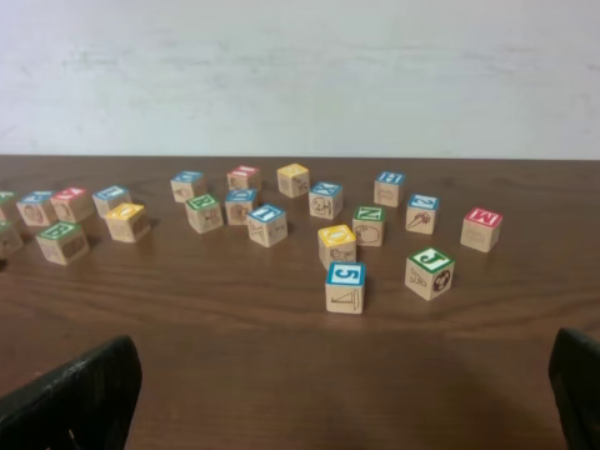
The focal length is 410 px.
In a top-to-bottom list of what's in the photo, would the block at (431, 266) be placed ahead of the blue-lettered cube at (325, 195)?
No
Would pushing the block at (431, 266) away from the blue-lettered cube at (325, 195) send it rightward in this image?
Yes
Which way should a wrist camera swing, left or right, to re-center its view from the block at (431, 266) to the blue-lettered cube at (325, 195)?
Left
